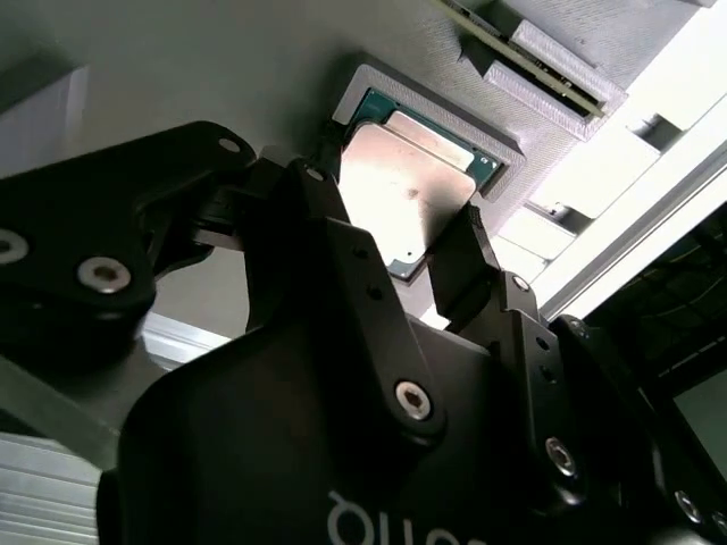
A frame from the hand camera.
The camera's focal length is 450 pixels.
Prompt: Tell me the distance between the camera and the cpu near x=415, y=187. Answer in a sentence.
Response: The cpu near x=415, y=187 sits 14.4 centimeters from the camera.

Prompt: How much is the distance from the spot at pixel x=549, y=253 to the spot at pixel x=198, y=174? Answer in a sentence.
Response: A string stretched from the spot at pixel x=549, y=253 to the spot at pixel x=198, y=174 would measure 14.2 centimeters.

Prompt: What distance is the spot at pixel x=34, y=140 from the camera at? Answer in a sentence.
Response: The spot at pixel x=34, y=140 has a depth from the camera of 12.1 centimeters.

Prompt: From this vantage point, how far off is the spot at pixel x=350, y=150? Answer in a sentence.
Response: Measured from the camera, the spot at pixel x=350, y=150 is 13.4 centimeters away.

Prompt: When you look at this picture and think about how far things are from the camera, which would you say is nearer, the spot at pixel x=198, y=174 or the spot at pixel x=158, y=284? Answer in a sentence.
Response: Looking at the spot at pixel x=198, y=174 and the spot at pixel x=158, y=284, what sits nearer the lens is the spot at pixel x=198, y=174.

Prompt: Can you tell how far the spot at pixel x=491, y=216 is from the camera? Answer in a sentence.
Response: The distance between the camera and the spot at pixel x=491, y=216 comes out to 16.2 centimeters.

Prompt: Depth of the spot at pixel x=310, y=124 from the viewer? Answer in a sentence.
Response: The spot at pixel x=310, y=124 appears at a camera distance of 14.0 centimeters.

